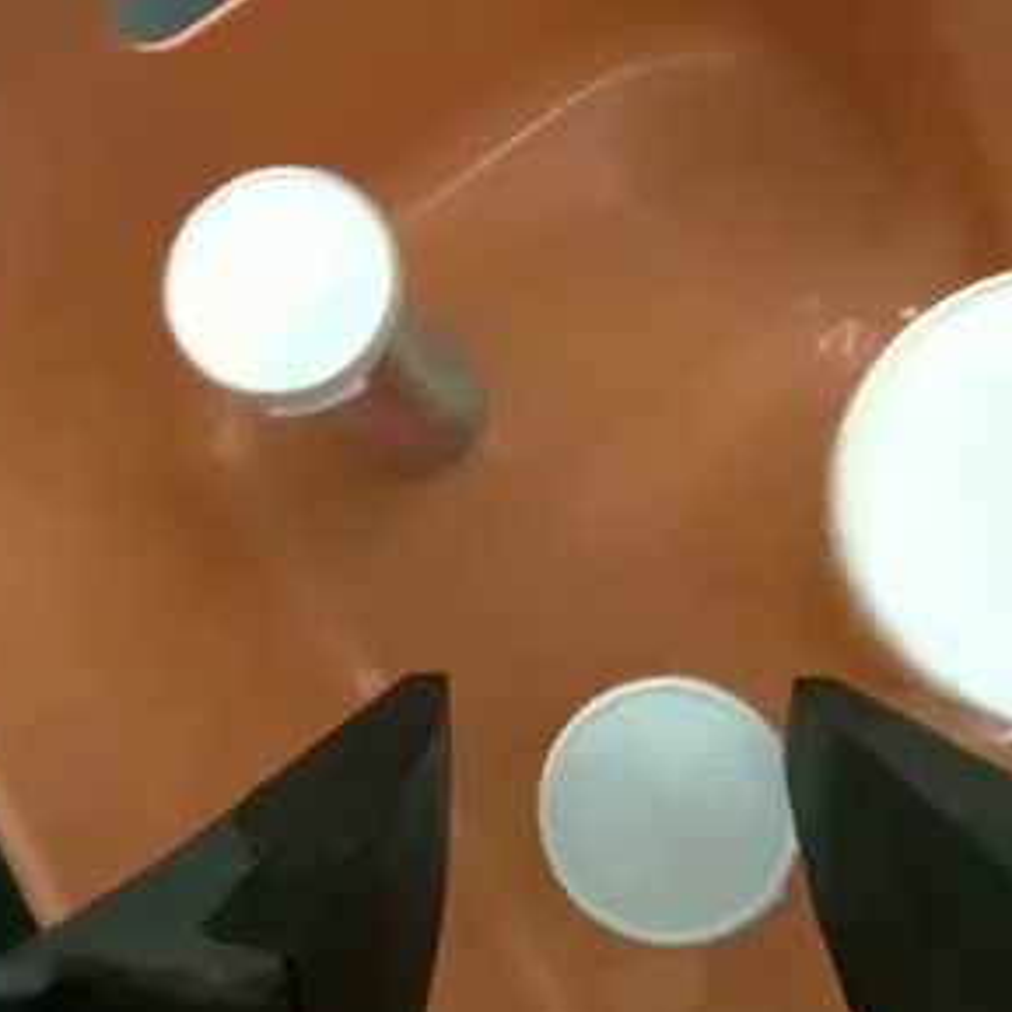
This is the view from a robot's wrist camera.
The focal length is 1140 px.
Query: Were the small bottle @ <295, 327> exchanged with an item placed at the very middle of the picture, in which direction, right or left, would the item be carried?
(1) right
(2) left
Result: (2) left
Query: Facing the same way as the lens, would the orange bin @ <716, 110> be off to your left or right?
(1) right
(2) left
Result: (1) right
